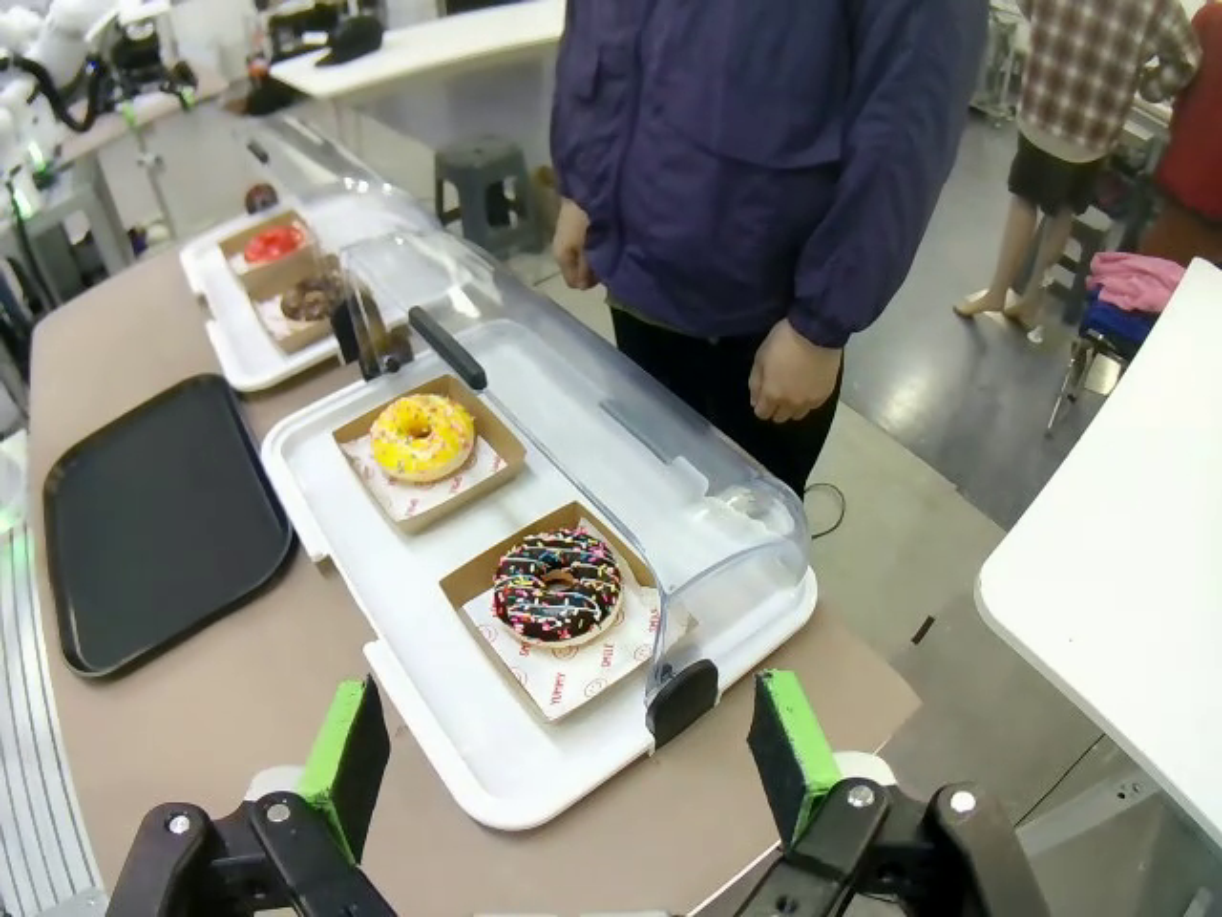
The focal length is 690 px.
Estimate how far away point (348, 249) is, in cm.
53.4
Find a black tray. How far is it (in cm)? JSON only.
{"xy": [167, 524], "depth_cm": 57.4}
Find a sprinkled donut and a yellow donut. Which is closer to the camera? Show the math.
Sprinkled donut: pixel (558, 591), depth ≈ 48.9 cm
Yellow donut: pixel (422, 434), depth ≈ 62.1 cm
Comparison: 48.9 < 62.1
Answer: sprinkled donut
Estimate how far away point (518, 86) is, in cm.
353.0
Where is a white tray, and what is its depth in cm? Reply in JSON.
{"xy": [516, 768], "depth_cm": 42.9}
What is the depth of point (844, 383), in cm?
206.7
